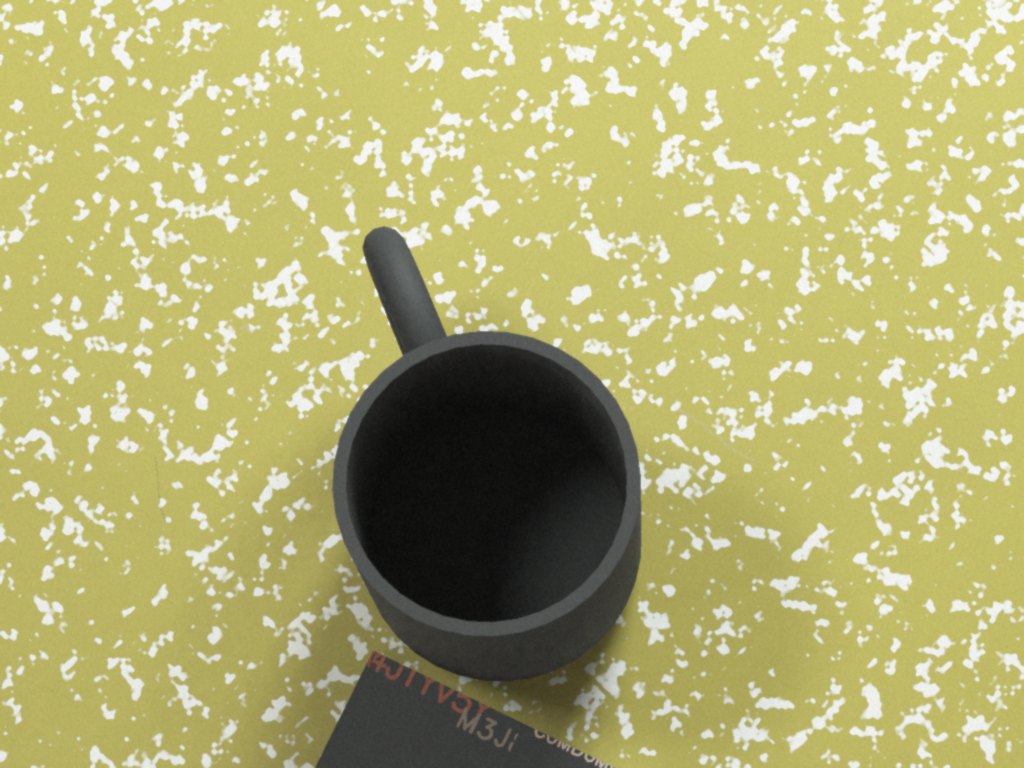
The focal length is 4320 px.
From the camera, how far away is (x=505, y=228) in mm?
1048

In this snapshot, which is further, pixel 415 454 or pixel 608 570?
pixel 415 454

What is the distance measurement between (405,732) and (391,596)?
0.09m

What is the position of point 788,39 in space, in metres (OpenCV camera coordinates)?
(0.067, -0.084, 1.054)

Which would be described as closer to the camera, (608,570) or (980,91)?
(608,570)

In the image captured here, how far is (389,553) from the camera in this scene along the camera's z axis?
1.03 m

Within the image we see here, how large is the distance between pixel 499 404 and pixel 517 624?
3.92 inches

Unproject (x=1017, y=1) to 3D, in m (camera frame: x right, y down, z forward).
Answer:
(0.123, -0.093, 1.054)

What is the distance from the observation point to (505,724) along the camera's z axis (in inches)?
40.02

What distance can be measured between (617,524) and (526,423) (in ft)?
0.11

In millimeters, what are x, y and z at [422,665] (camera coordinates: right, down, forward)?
(-21, 67, 1030)

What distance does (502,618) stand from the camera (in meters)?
1.03

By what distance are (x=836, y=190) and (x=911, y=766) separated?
14.1cm

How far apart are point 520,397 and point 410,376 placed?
0.197 feet

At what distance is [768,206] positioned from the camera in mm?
1047

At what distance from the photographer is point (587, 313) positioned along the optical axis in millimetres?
1044

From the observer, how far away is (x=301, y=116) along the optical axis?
1.05 meters

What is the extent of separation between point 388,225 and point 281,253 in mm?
27

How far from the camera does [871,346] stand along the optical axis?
1.04m

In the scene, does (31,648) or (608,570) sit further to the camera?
(31,648)

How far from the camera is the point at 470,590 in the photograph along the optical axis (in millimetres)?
1029
